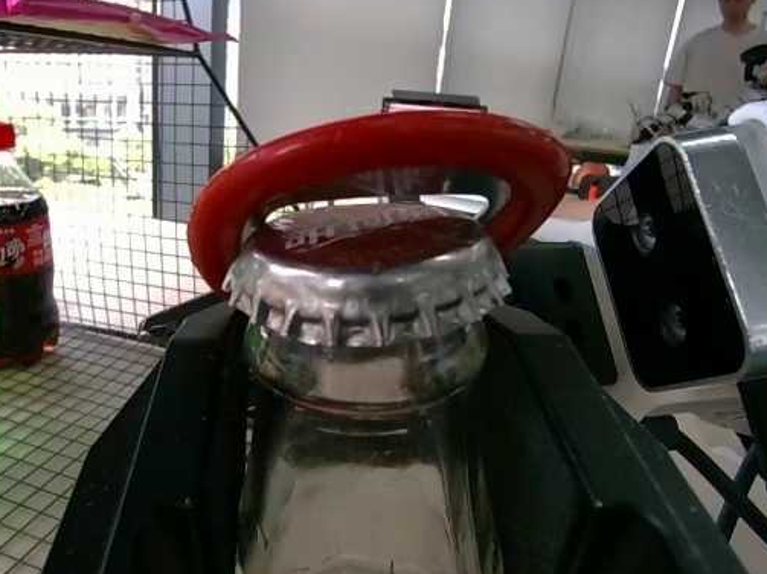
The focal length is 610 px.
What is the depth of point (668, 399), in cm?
12.4
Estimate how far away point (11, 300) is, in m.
0.380
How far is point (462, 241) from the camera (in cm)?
7.7
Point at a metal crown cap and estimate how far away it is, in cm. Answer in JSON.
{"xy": [394, 273], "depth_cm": 6.9}
